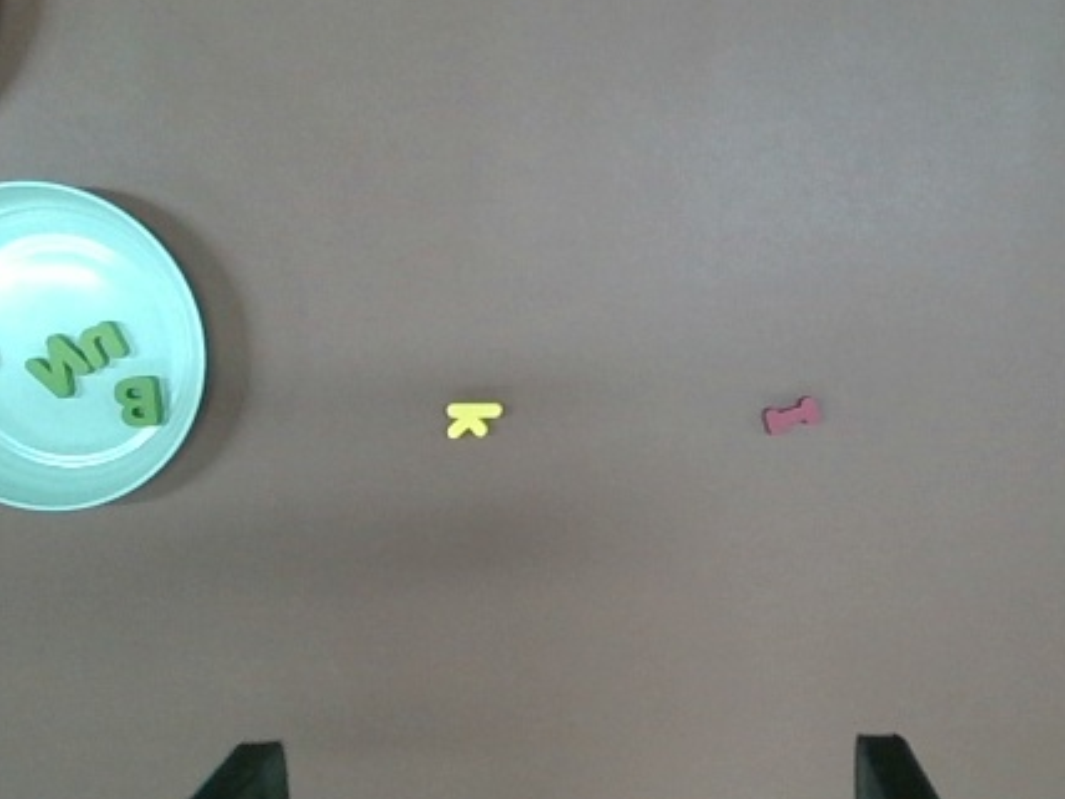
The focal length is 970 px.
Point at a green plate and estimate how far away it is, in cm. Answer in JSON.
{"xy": [21, 272], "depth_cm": 58.2}
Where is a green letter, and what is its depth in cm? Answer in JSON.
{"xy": [138, 397], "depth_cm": 58.8}
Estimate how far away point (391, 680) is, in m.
0.63
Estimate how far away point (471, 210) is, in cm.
58.2
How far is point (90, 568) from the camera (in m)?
0.62
